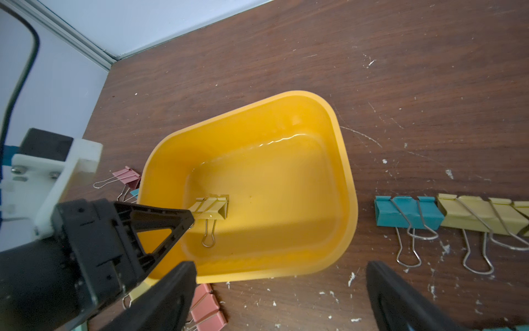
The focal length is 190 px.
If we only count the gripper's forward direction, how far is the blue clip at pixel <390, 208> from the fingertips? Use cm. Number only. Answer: 8.6
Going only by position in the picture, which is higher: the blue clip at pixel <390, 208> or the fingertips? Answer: the blue clip at pixel <390, 208>
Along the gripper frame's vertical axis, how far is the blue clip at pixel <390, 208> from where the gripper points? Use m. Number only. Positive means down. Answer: +0.029
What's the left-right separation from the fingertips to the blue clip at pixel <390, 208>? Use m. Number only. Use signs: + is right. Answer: +0.116
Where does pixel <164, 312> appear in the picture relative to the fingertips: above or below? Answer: below
